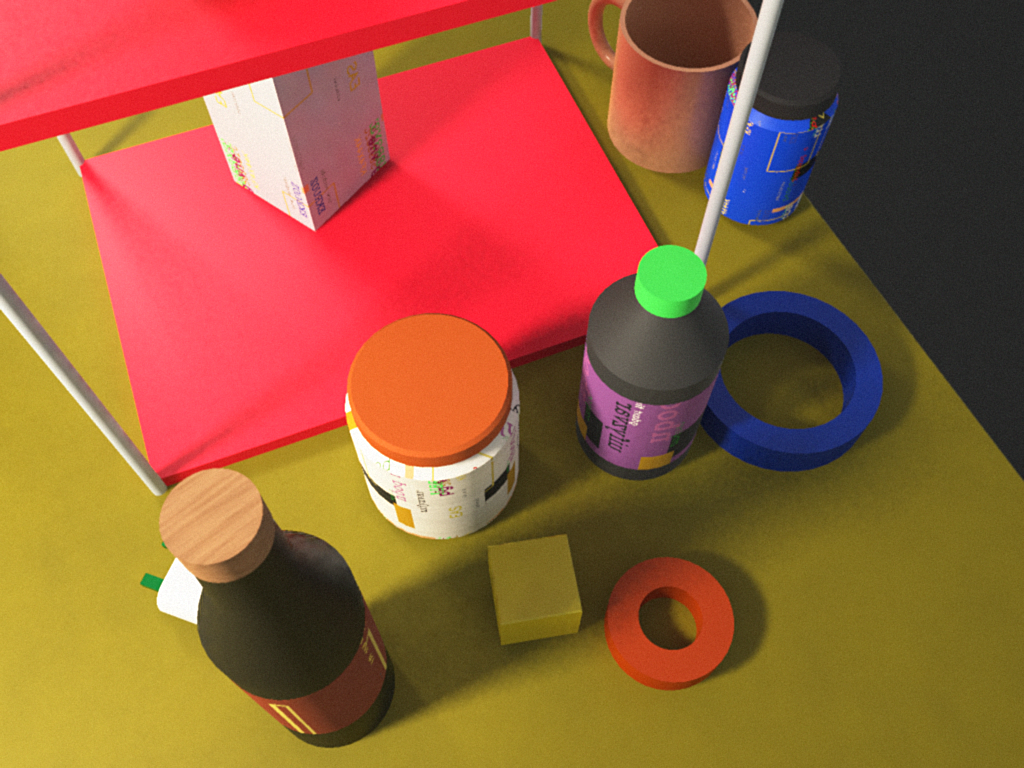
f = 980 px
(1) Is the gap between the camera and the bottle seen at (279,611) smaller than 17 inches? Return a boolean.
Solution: true
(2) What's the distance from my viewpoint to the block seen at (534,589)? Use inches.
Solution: about 18.6 inches
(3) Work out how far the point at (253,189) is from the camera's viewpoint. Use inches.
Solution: about 24.5 inches
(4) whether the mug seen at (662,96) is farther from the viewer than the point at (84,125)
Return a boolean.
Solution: true
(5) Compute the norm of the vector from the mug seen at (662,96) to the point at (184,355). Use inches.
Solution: about 12.7 inches
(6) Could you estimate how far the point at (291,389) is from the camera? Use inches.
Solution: about 22.0 inches
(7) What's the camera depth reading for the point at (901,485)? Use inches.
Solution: about 21.3 inches
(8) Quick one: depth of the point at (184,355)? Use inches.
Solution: about 22.4 inches
